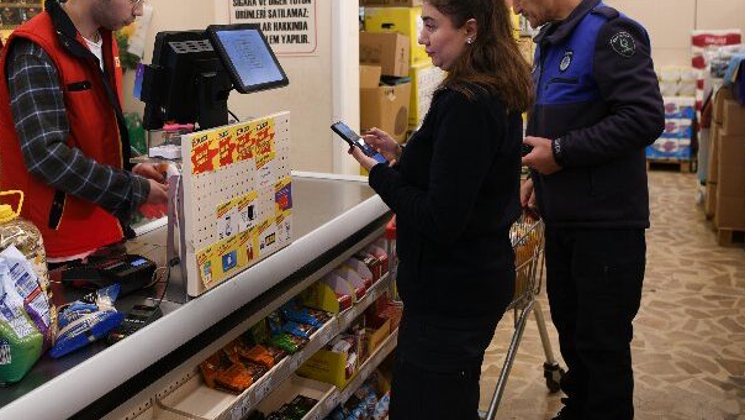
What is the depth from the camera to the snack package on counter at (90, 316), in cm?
155.9
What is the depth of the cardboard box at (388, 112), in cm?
443.0
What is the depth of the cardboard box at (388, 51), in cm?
460.5
